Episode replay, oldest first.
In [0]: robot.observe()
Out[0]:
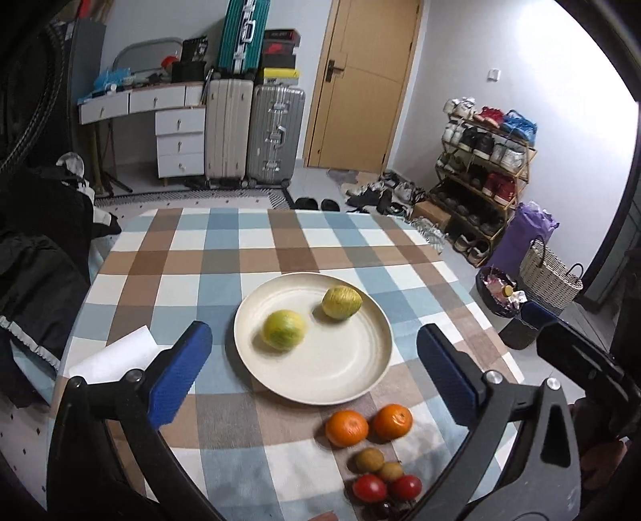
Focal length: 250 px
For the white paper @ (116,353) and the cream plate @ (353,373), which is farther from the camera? the cream plate
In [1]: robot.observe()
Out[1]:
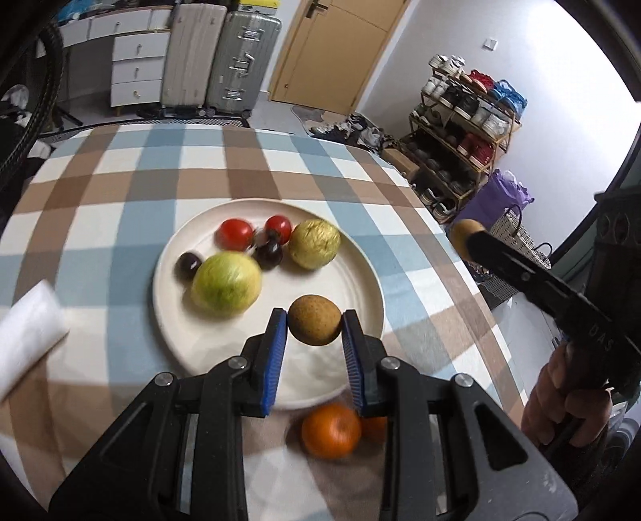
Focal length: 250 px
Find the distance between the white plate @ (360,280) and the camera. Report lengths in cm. 28 cm
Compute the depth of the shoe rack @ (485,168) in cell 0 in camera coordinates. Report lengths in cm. 142 cm
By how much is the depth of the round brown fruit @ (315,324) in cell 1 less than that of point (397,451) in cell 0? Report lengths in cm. 9 cm
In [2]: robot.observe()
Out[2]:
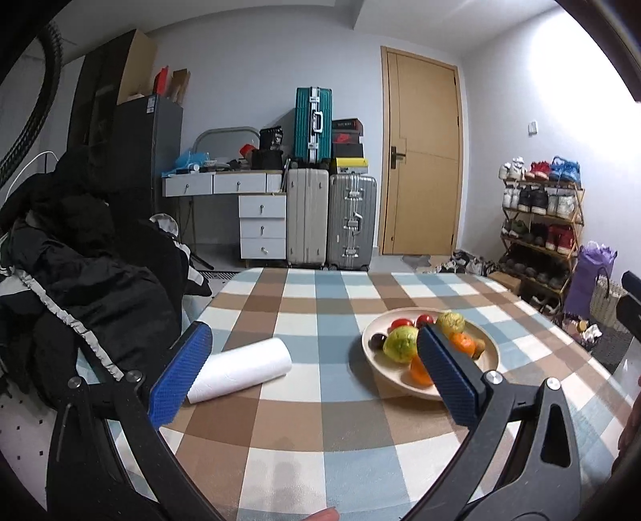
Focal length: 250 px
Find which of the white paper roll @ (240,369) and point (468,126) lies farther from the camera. point (468,126)
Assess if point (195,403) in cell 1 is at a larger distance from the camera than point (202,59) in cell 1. no
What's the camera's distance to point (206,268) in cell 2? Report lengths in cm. 210 cm
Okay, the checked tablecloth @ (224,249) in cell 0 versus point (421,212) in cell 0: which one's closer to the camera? the checked tablecloth @ (224,249) in cell 0
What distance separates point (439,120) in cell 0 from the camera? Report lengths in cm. 200 cm
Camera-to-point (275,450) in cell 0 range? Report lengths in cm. 21 cm
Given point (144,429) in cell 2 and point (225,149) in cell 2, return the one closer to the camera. point (144,429) in cell 2
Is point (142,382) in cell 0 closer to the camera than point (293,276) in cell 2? yes
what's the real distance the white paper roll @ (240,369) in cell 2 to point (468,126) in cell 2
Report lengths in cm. 336 cm
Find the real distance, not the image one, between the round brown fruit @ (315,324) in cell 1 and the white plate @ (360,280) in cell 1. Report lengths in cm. 16 cm
